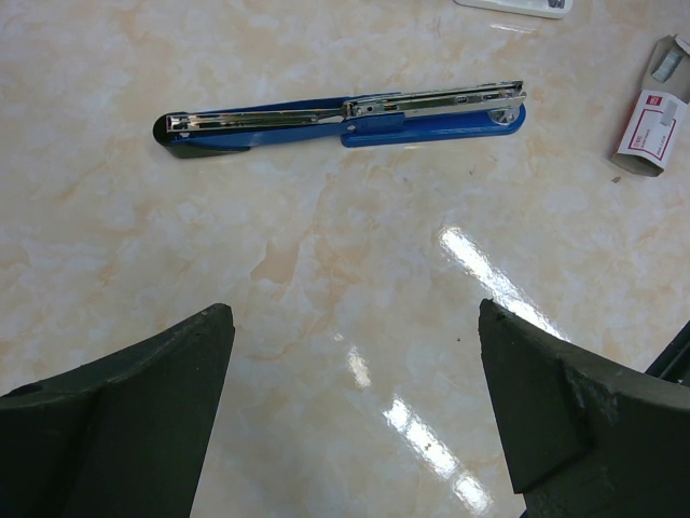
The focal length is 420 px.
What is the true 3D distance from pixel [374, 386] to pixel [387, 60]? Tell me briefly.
The straight-line distance between pixel [374, 386] and pixel [387, 60] is 26.5 centimetres.
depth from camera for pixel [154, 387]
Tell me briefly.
Pixel [154, 387] appears at a camera distance of 9.4 centimetres.
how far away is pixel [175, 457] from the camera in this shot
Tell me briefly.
The estimated depth of pixel [175, 457] from the camera is 10.4 centimetres.
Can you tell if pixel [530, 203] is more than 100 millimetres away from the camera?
yes
